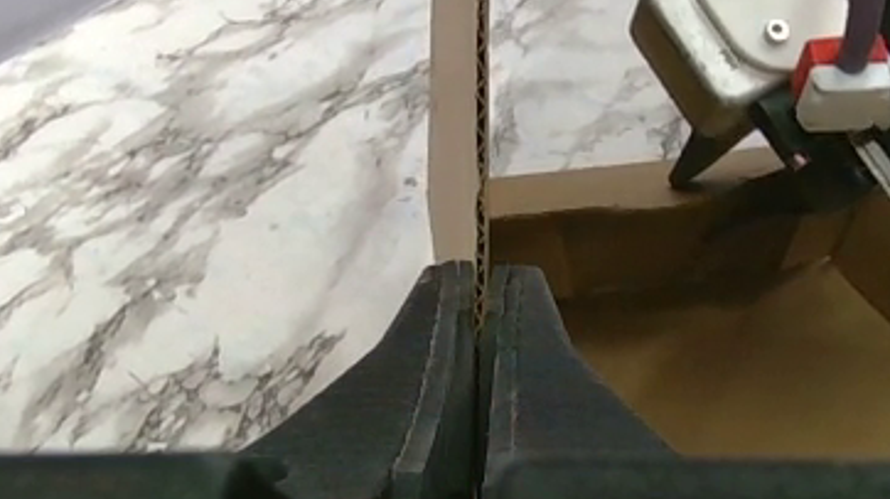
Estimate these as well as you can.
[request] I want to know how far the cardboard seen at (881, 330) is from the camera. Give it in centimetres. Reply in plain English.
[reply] 42.0 centimetres from the camera.
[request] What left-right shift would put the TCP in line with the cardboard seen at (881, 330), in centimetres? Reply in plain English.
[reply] Just about 16.0 centimetres to the right.
